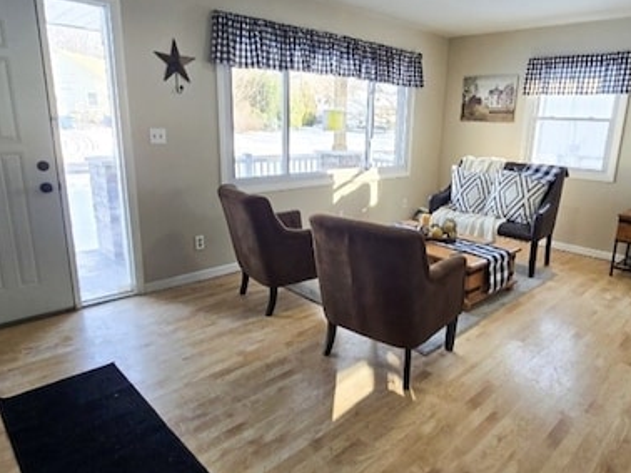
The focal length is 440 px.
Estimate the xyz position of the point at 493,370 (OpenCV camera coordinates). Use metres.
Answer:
(1.02, 0.76, 2.37)

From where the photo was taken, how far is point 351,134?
473cm

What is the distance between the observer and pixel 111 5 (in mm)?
3021

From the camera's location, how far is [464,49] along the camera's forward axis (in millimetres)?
5158

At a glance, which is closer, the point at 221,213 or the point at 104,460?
the point at 104,460

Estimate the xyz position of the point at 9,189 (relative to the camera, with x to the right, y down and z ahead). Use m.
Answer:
(-1.82, -0.29, 2.91)

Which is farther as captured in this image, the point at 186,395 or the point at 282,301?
the point at 282,301

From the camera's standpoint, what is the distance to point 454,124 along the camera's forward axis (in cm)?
544

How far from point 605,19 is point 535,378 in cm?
366

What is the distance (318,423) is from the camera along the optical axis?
6.63ft

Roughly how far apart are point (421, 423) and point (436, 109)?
173 inches

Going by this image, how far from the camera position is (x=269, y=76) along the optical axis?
12.8 ft

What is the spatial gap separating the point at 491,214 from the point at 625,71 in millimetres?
1854

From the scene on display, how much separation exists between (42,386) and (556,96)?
16.3 ft

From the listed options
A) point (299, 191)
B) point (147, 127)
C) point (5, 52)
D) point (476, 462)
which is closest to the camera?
point (476, 462)

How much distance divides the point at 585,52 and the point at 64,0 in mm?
4430

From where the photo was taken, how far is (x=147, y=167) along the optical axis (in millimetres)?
3366

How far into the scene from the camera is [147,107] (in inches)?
129

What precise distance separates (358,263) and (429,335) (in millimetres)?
560

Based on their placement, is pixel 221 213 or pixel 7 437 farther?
pixel 221 213

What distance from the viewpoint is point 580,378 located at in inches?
88.8

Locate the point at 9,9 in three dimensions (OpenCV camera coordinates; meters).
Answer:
(-1.71, -1.29, 2.72)

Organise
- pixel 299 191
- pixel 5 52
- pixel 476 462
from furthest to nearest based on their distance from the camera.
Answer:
pixel 299 191, pixel 5 52, pixel 476 462
